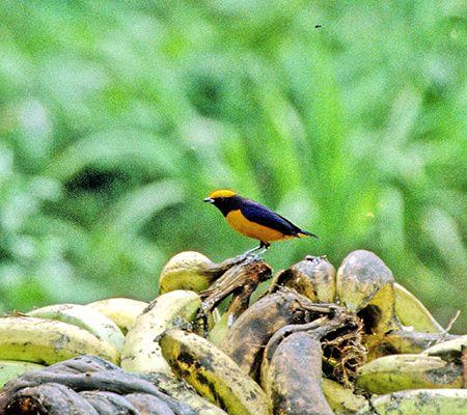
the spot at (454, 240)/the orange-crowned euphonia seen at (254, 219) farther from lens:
the spot at (454, 240)
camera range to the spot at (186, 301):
78 centimeters
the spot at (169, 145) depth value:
124 centimeters
